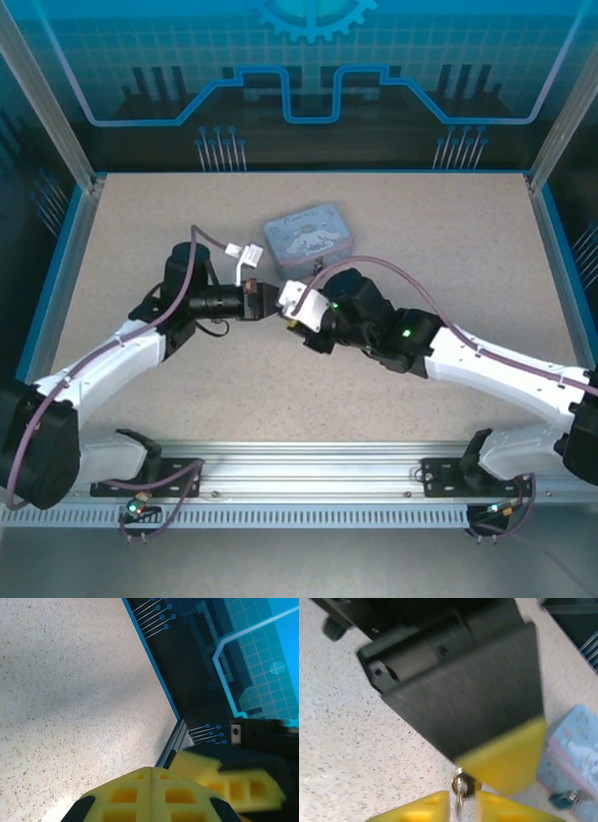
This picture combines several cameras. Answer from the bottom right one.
Query: Measured only along the gripper's pointing direction, how far away from the fingertips is the tiny teal padlock seen at column 562, row 798 in centimetres?
Result: About 16.0 cm
Query: Measured only along the gripper's pointing direction, how far away from the fingertips is the pale blue tin seen at column 588, row 764 in centimetres?
Result: About 16.7 cm
Query: For alignment with the pale blue tin seen at column 588, row 764, would you move the gripper left or right?
Result: Right
Query: Work out how far left or right the tiny teal padlock seen at column 562, row 798 is from the claw. In centimetres, please.
Result: Right by 15.3 cm
